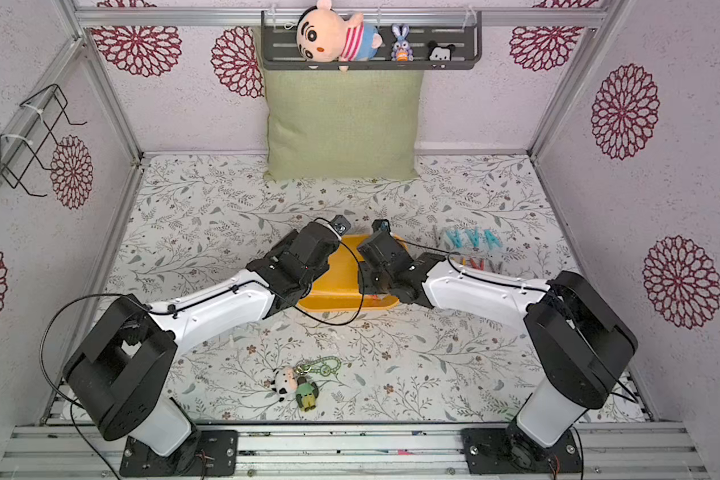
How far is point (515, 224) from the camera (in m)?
1.084
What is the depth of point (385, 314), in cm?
92.8
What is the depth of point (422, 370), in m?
0.854
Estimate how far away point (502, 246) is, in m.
1.040
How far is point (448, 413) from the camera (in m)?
0.801
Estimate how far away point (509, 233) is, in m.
1.064
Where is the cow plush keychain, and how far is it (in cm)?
(283, 383), 81.5 cm
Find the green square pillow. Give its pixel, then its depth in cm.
(326, 124), 103.1 cm
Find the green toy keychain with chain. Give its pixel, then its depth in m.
(307, 391), 0.808 m
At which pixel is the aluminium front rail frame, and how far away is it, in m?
(621, 452), 0.771 m
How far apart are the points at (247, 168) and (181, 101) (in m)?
0.254
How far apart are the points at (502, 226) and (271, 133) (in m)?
0.642
